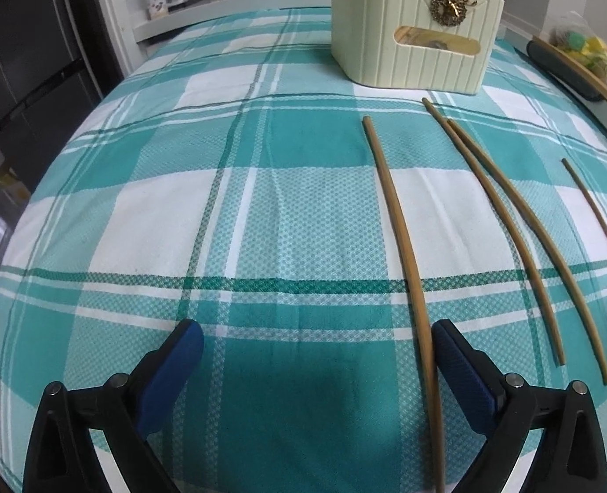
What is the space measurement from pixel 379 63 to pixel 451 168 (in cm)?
12.0

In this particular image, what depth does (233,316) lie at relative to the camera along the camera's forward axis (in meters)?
0.113

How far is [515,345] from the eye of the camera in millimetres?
94

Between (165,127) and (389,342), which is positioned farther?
(165,127)

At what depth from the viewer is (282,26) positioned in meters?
0.366

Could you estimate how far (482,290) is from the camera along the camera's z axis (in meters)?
0.110

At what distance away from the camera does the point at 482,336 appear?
0.327ft

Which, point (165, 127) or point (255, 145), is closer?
point (255, 145)

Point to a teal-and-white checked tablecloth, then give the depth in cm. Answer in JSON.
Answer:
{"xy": [246, 227], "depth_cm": 13.7}

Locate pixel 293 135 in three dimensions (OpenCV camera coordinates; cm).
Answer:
(-0.7, -7.7, 17.6)

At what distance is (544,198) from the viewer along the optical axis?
0.141 m

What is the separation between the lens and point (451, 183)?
0.147 m

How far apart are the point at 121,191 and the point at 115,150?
6.8cm

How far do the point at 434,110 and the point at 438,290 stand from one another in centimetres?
16.1

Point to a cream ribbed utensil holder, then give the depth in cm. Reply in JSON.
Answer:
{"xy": [417, 28], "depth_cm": 15.9}

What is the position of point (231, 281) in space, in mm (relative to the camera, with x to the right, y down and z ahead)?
(-33, 16, 122)

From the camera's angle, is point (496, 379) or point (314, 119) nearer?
point (496, 379)

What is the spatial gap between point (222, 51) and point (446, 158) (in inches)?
13.45

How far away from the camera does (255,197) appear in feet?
0.485
